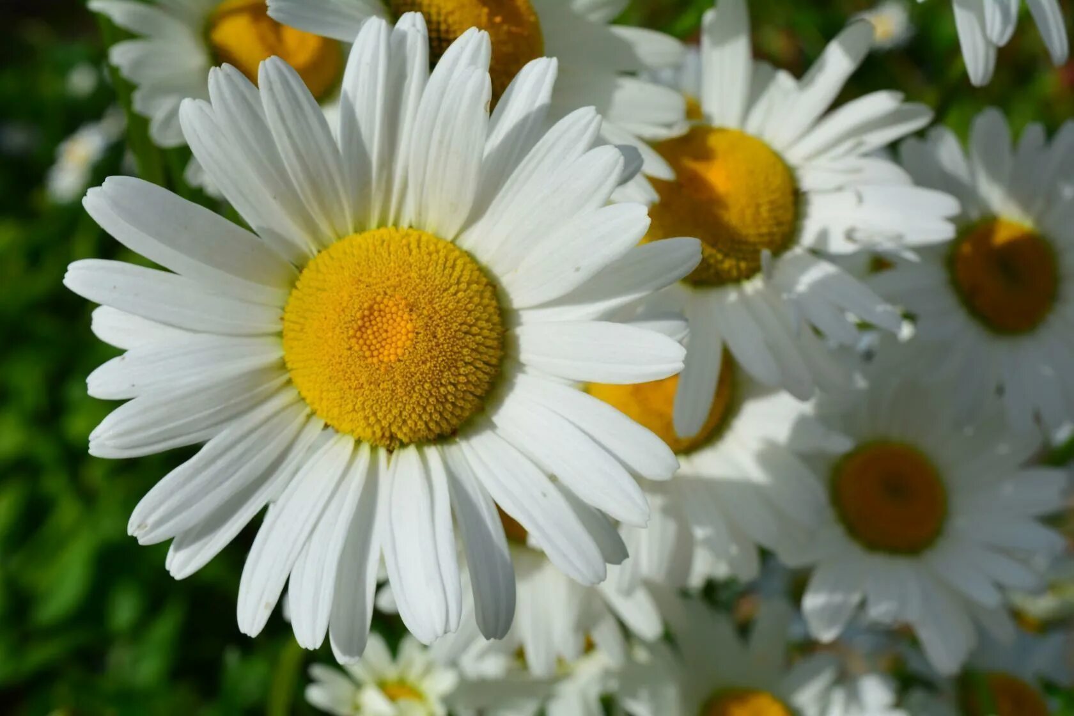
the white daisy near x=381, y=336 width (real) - 59 mm.
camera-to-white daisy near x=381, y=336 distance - 137 mm.
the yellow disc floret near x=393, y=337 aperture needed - 21 mm.
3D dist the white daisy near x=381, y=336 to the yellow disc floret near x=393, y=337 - 1 mm.
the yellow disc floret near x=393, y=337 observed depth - 138 mm.
